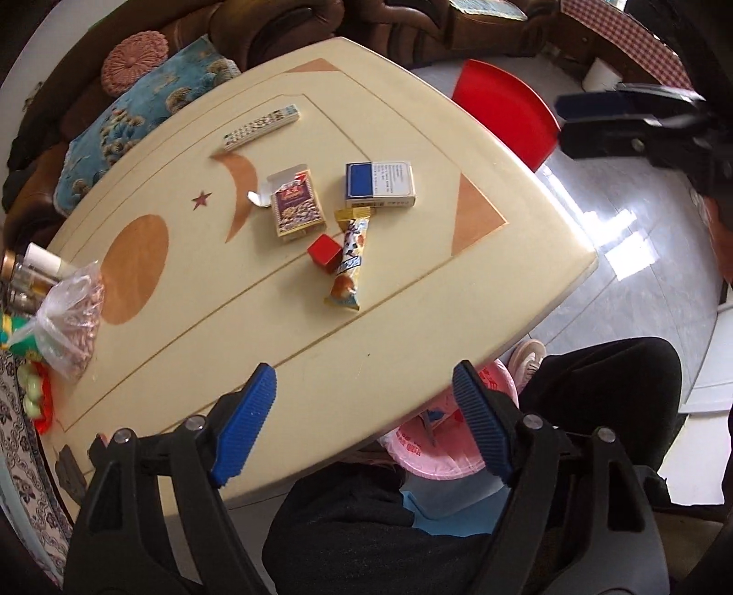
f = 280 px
Leaving out the nearer of the pink liner and the yellow snack wrapper to the camera, is the yellow snack wrapper the one left? Answer: No
Would it be incorrect to say the blue-and-white pack sits farther from the lens than the pink liner? Answer: Yes
If you index the photo as a matrix with rows counted from the top, does the remote sit in an earlier row than the yellow snack wrapper? Answer: Yes
If the arm picks up the remote and sets it down on the blue-and-white pack, is its sideways motion in the image rightward? Answer: Yes
